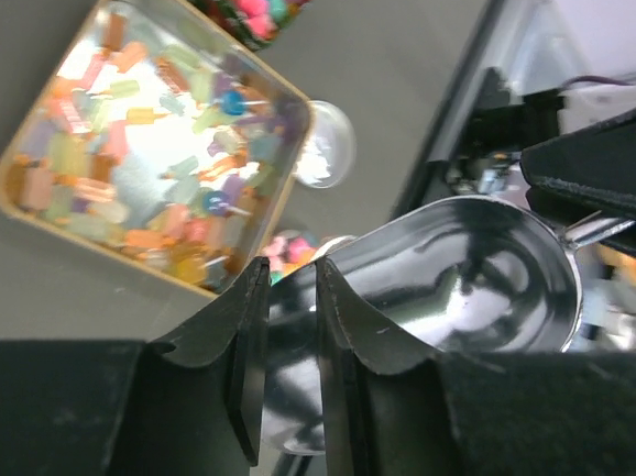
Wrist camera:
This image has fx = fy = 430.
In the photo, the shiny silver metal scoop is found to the right of the gripper.
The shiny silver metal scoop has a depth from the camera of 5.7 inches.
